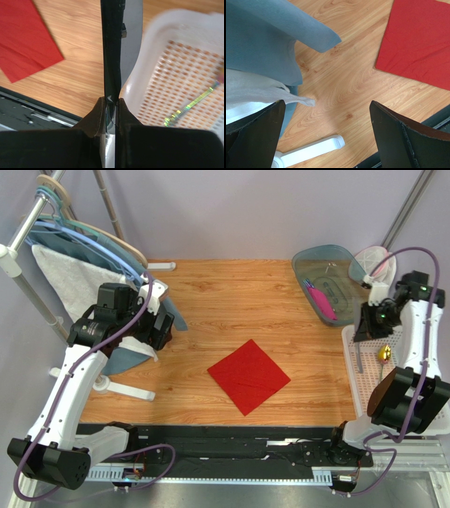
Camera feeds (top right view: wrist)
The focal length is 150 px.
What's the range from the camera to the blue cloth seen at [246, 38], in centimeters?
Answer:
Roughly 13.0 centimeters.
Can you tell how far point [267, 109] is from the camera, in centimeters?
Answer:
Point [267, 109] sits about 11.2 centimeters away.
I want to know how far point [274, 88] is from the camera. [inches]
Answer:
8.5 inches or so.
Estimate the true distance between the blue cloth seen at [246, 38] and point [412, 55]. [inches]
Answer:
14.6 inches
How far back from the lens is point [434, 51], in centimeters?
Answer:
Somewhere near 38.8 centimeters.
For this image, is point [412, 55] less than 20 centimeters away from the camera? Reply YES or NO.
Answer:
NO
